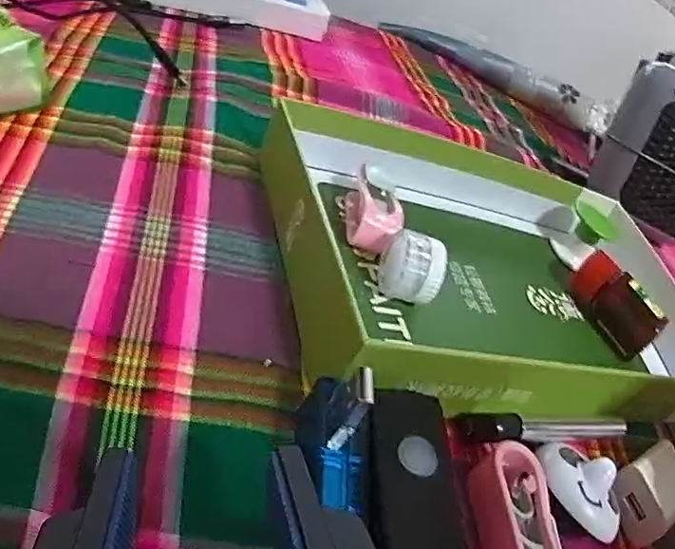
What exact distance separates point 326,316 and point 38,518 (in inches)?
4.12

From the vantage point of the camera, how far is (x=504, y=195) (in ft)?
1.082

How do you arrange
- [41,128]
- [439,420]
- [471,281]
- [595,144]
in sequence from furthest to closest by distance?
[595,144], [471,281], [41,128], [439,420]

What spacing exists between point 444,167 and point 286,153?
0.344ft

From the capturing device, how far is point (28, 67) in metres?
0.224

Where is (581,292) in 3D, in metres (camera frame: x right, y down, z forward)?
(0.132, 0.007, 0.296)

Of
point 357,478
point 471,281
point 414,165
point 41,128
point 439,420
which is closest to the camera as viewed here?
point 357,478

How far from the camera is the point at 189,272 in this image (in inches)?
8.08

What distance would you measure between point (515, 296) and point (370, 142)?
0.103 meters

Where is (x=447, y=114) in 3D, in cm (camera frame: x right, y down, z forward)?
(9.1, -12.5, 44.9)

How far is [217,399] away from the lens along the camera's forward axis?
0.171m

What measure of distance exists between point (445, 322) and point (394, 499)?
4.17 inches

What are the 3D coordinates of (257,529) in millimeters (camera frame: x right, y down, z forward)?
(-19, 68, 146)

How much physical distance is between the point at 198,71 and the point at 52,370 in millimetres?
234

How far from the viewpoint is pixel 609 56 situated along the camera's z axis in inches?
30.28

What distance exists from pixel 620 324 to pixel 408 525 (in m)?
0.187

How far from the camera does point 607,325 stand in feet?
0.928

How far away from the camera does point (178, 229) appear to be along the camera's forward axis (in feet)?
0.724

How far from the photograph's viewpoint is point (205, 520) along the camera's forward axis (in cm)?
14.2

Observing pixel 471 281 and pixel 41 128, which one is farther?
pixel 471 281

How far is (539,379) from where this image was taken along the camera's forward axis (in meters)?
0.195

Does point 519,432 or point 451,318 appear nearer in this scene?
point 519,432

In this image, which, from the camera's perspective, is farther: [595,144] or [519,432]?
[595,144]
